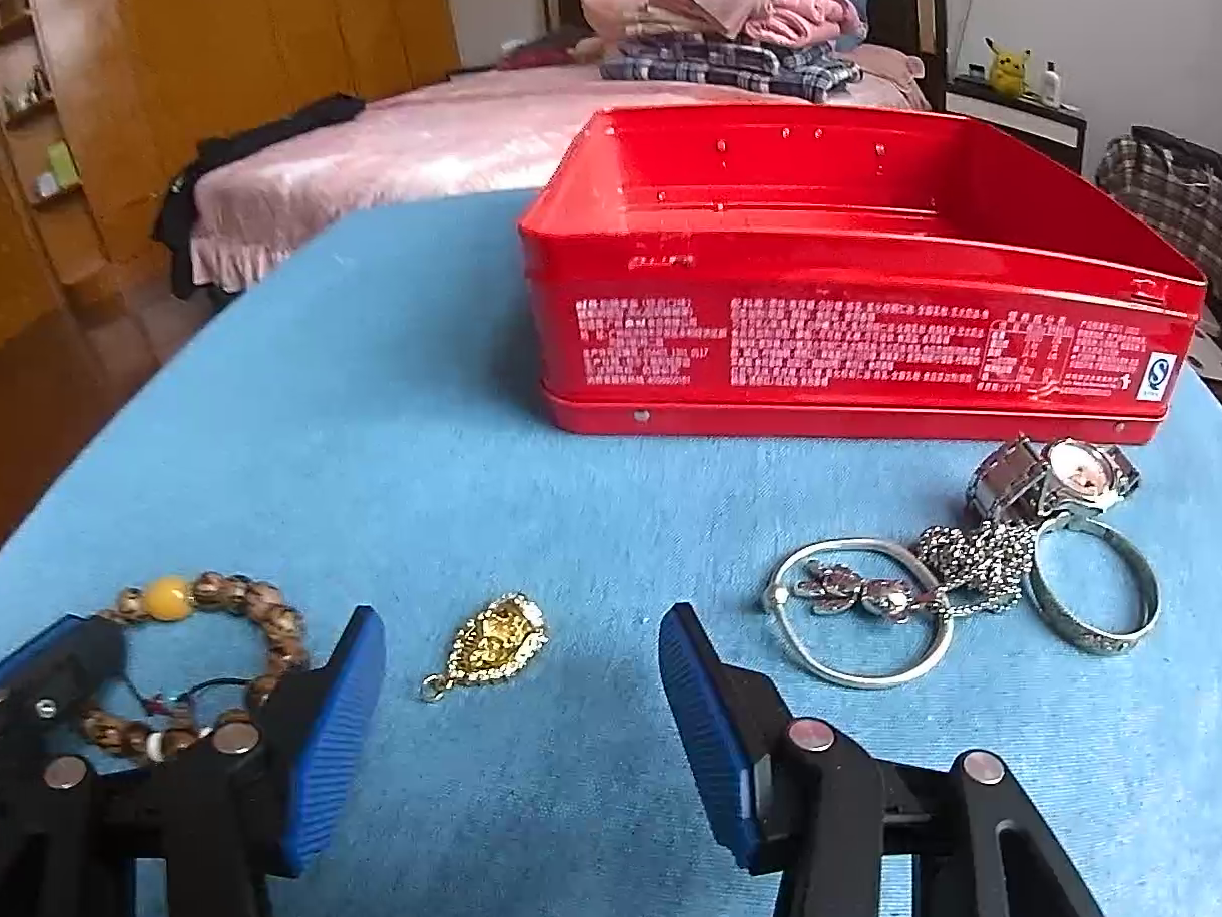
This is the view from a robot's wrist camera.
Which border of the frame, left or right, lies furthest from the silver watch?
left

Suppose the silver watch is pushed on its left side, camera view. Does it slide toward the gold pendant?
no

